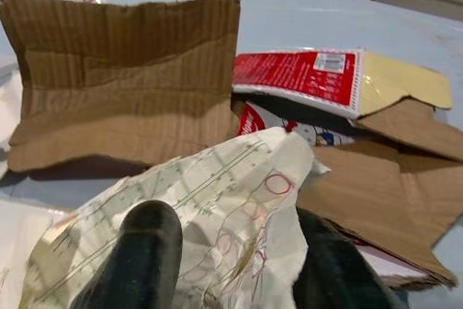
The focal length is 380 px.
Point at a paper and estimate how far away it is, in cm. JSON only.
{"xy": [231, 192], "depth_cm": 12.2}
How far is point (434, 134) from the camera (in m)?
0.19
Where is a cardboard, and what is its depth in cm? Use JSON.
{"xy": [129, 84], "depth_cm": 19.4}
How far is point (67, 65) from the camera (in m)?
0.19
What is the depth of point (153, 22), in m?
0.18
